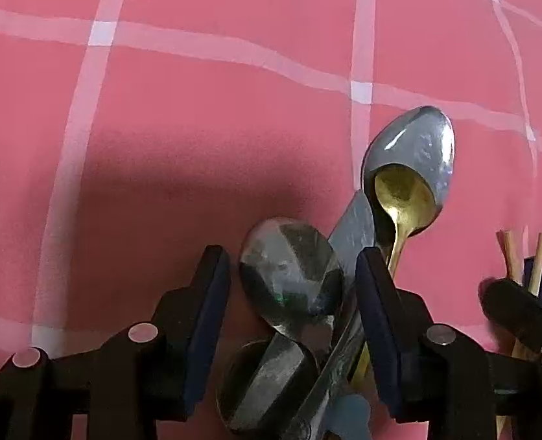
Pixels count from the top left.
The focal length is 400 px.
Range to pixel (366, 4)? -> ~0.156 metres
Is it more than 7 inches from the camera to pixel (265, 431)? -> no
